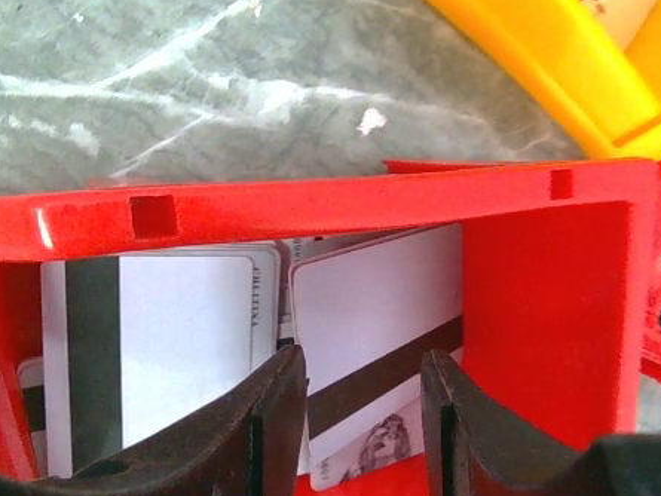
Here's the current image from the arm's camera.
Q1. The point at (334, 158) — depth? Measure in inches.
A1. The camera sees the point at (334, 158) at a depth of 7.6 inches.

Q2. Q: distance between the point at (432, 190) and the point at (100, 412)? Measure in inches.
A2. A straight line from the point at (432, 190) to the point at (100, 412) would be 4.3 inches long.

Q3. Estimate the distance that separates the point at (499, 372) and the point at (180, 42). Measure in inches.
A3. From the point at (499, 372) to the point at (180, 42) it is 5.7 inches.

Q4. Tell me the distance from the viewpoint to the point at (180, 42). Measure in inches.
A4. The camera is separated from the point at (180, 42) by 6.7 inches.

